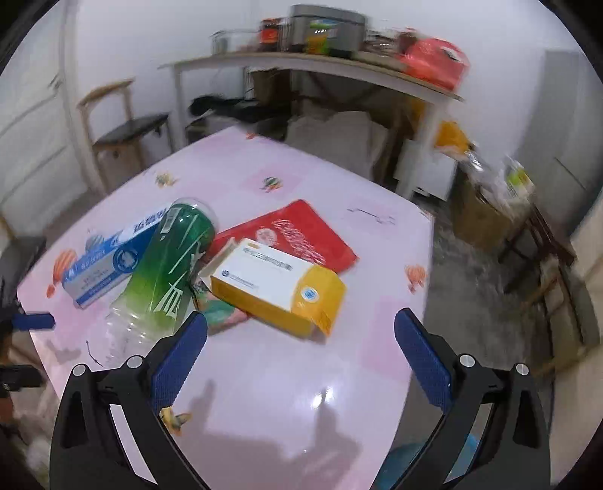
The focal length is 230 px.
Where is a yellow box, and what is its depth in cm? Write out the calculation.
Position in the image: (296, 295)
Edge pixels: (217, 266), (337, 311)
Size in pixels = sqrt((337 - 217)^2 + (311 - 266)^2) = 128 px
Real size ≈ 13.1 cm
Depth = focal length * real size / size in pixels = 230 * 13.1 / 128 = 23.5 cm
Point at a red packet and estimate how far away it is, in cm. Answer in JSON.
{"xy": [294, 228], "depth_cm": 32.5}
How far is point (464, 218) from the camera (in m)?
1.061
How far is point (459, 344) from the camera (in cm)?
69.1
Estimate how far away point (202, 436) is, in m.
0.146
